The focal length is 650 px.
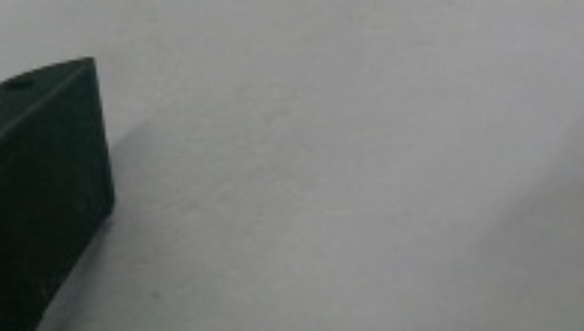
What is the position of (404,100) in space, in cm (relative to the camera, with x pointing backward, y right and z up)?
(-10.1, 1.8, 1.0)

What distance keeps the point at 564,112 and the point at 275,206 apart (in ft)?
0.154

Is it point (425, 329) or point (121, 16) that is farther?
point (121, 16)

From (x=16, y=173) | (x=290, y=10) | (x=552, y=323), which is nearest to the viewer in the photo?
(x=16, y=173)

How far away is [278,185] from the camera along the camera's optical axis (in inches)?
3.89

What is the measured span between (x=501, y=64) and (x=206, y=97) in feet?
0.156

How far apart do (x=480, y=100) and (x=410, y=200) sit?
20 millimetres

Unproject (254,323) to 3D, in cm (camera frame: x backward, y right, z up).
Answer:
(-9.3, -0.5, -2.1)

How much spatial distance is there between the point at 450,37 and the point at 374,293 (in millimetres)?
43

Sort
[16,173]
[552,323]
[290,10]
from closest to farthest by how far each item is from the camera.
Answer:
1. [16,173]
2. [552,323]
3. [290,10]

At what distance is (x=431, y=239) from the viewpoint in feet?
0.307

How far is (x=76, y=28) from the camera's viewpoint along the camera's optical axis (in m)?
0.112

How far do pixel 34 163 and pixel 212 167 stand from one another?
0.122 ft

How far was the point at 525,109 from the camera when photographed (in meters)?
0.099

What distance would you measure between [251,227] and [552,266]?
0.142ft

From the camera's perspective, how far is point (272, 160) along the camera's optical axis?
0.329 feet

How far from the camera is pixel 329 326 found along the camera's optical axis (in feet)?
0.300

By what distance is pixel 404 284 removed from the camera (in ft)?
0.302

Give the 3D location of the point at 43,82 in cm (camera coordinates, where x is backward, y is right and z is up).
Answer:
(-7.1, -2.6, 0.9)

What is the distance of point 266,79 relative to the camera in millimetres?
105

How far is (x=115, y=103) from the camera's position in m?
0.107

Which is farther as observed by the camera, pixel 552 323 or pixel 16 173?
pixel 552 323

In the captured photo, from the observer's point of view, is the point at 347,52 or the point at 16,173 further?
the point at 347,52
